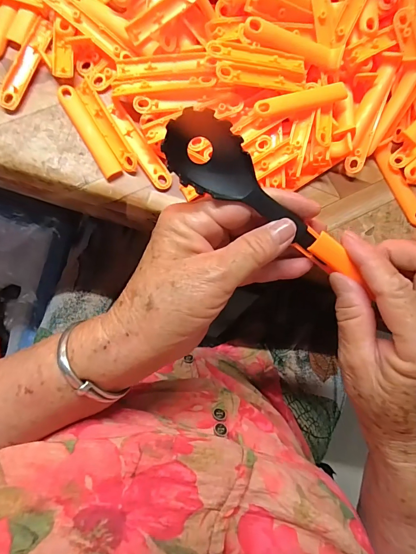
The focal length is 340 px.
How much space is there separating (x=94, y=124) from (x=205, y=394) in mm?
233

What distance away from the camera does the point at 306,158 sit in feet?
0.875

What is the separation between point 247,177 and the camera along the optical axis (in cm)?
19.4

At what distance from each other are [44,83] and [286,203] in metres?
0.205

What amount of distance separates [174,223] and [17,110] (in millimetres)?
164

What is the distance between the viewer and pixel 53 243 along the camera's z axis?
531mm

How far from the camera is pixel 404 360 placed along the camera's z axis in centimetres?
18.4

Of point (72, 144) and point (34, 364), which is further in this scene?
point (72, 144)

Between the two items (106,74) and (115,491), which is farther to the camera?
(106,74)

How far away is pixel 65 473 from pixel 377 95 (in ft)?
1.113

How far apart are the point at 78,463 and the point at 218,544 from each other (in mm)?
90

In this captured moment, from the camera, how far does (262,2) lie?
0.240 metres

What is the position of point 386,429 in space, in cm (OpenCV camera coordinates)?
(10.8, 9.3, 20.4)

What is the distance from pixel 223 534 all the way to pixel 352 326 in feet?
0.468

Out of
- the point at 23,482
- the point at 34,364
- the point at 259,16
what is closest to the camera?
the point at 23,482

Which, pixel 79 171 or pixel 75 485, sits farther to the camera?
pixel 79 171

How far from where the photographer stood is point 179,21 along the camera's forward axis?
255 mm

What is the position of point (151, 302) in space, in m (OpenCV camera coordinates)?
(-0.030, 0.013, 0.180)

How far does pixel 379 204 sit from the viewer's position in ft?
0.938

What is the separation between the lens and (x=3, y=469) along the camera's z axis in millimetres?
172

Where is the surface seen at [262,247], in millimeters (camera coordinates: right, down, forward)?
(31, -16, 190)

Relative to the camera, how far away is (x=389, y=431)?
0.204 m

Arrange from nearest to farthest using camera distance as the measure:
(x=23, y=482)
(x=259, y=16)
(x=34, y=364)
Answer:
1. (x=23, y=482)
2. (x=34, y=364)
3. (x=259, y=16)
